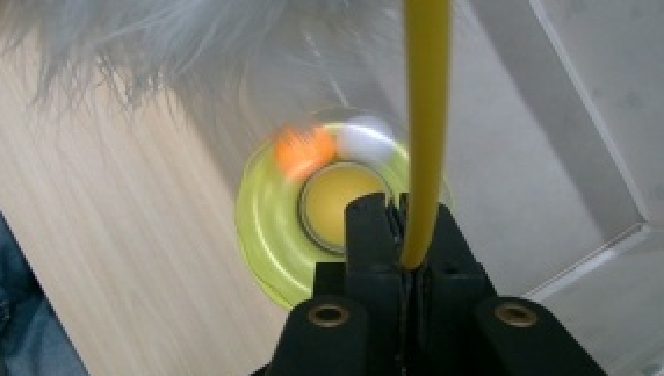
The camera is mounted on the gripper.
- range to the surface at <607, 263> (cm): 48
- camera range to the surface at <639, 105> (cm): 45
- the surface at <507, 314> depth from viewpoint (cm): 7
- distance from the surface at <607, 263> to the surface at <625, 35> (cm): 21
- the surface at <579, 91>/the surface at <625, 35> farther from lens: surface at <579, 91>
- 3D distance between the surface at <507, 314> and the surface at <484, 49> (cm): 47
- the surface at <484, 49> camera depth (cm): 50
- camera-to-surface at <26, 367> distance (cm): 46
